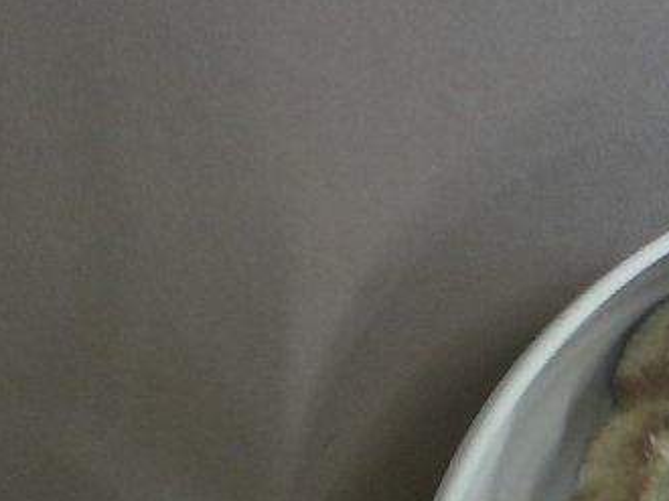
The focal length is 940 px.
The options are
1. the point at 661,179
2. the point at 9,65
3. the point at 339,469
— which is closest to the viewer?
the point at 9,65

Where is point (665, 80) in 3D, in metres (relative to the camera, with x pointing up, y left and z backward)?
(0.037, -0.072, -0.207)

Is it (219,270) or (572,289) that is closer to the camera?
(219,270)

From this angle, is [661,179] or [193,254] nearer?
[193,254]

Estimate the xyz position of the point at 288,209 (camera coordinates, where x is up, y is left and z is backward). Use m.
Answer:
(0.008, 0.009, -0.180)

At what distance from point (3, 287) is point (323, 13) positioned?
0.078 metres

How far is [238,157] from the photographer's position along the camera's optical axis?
177mm

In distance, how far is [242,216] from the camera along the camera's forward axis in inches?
6.99

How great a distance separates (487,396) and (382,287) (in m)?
0.033

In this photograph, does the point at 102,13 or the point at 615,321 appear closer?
the point at 102,13

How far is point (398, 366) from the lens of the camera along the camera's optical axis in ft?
0.621

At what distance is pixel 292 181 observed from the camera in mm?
181

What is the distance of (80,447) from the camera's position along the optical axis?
0.169 metres

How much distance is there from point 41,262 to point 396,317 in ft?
0.226

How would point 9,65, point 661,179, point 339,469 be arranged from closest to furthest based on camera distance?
point 9,65, point 339,469, point 661,179

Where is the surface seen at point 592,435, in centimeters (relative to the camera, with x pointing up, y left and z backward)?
(-3.8, -5.3, -19.2)

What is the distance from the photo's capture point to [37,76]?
16.5cm

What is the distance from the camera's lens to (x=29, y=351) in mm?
166

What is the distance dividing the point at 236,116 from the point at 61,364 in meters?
0.055

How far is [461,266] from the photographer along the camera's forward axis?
0.193m

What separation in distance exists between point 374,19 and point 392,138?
23 mm

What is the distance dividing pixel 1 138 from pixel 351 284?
70 millimetres

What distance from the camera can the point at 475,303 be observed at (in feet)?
0.638
